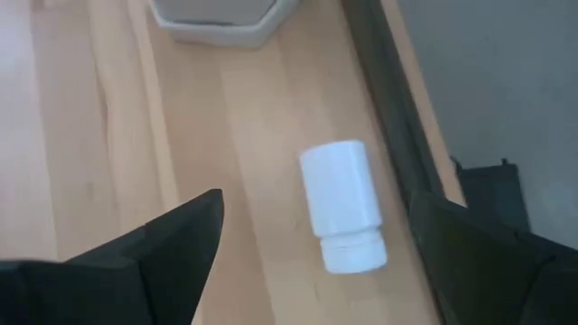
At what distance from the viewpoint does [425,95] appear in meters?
0.184

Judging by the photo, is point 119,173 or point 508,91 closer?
point 119,173

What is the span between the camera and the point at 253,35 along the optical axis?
0.655 feet

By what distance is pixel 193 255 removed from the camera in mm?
83

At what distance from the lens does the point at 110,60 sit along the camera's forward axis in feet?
0.740

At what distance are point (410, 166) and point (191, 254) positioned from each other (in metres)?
0.140

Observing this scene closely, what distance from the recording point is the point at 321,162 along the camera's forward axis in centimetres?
17.3

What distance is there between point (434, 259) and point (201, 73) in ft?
0.627

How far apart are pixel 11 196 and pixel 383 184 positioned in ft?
0.894

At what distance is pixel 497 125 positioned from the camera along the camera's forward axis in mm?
906

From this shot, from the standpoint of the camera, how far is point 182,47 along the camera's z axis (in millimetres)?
220

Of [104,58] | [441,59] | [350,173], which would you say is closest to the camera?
[350,173]

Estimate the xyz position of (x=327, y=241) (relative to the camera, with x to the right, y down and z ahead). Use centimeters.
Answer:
(2.3, 4.6, 17.1)

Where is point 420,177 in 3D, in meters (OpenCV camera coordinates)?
(0.078, 0.009, 0.173)

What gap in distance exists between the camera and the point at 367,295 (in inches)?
7.10

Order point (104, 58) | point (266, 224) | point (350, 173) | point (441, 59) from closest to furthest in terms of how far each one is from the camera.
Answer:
point (350, 173) → point (266, 224) → point (104, 58) → point (441, 59)

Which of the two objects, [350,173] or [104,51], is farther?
[104,51]

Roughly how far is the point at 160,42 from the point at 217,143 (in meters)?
0.094

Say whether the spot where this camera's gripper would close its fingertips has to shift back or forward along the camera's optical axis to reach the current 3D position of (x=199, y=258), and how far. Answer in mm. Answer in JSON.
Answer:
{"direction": "back", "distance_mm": 19}

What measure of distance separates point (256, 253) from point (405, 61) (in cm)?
15.5

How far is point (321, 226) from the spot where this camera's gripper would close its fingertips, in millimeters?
65

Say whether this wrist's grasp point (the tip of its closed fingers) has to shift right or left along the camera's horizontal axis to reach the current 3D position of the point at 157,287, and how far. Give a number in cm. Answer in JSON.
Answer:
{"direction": "left", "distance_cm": 4.0}

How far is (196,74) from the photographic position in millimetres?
215

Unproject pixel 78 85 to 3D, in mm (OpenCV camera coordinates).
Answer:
(-165, -60, 226)

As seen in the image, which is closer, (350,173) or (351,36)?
(350,173)

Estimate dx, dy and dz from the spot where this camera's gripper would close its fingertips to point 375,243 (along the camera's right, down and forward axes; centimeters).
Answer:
(3.9, 2.8, 5.9)

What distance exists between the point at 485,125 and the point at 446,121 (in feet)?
0.409
